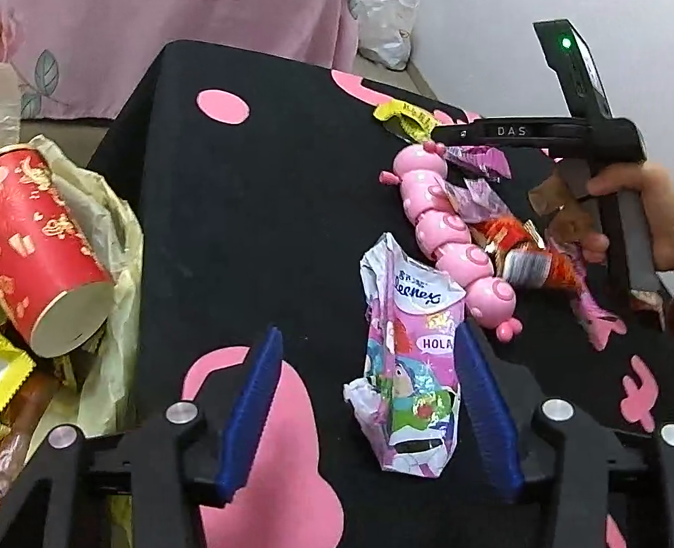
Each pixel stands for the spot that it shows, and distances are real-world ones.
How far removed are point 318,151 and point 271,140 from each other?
0.033m

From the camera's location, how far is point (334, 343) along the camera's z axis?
7.14 inches

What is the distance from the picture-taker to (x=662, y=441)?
0.188 feet

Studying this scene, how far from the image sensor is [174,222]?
18.9 cm

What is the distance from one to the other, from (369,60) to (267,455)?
75.34 inches

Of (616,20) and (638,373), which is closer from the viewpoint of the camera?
(638,373)

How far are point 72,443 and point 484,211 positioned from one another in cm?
26.4

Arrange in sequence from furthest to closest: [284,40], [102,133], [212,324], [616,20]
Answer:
[616,20] → [102,133] → [284,40] → [212,324]

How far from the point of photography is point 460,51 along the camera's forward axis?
1429 millimetres

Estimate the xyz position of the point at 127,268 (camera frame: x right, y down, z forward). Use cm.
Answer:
(-9.8, 0.0, 17.8)

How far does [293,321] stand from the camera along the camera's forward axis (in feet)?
0.594

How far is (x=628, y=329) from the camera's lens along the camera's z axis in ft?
0.967

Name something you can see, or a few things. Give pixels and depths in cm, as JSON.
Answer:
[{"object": "crumpled pink Kleenex tissue pack", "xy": [414, 377], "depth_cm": 17.7}, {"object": "black table", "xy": [247, 218], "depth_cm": 21.0}, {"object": "pink caterpillar toy", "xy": [450, 233], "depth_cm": 23.0}, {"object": "yellow wrapper", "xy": [408, 116], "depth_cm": 35.8}, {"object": "red paper cup", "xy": [31, 245], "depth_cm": 14.2}]

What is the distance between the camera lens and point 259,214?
0.705ft

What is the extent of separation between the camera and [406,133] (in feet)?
1.136

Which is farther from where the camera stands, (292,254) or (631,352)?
(631,352)

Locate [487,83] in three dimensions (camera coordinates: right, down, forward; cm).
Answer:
(52.5, -66.2, 128.1)

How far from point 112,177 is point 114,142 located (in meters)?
0.039
